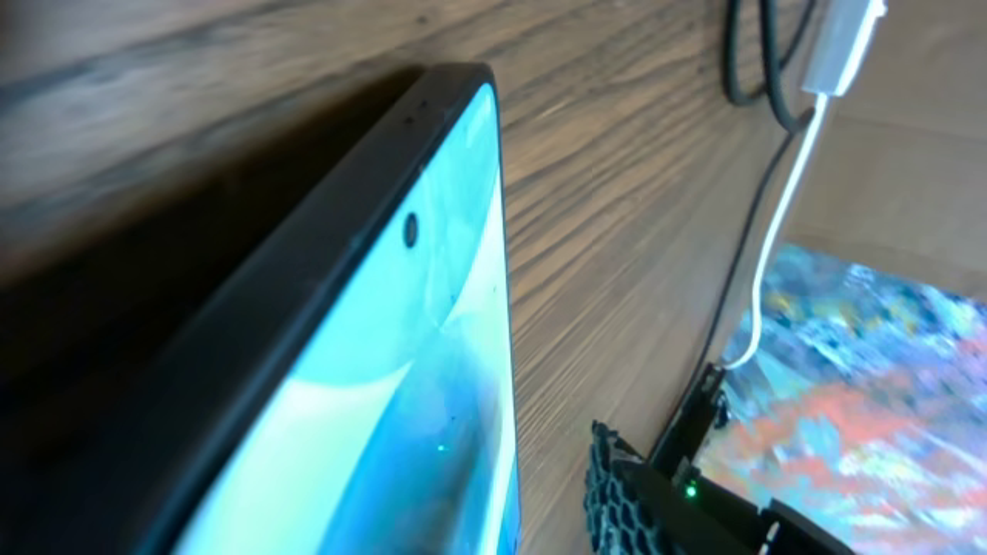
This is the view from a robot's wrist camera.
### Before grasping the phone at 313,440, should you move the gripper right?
no

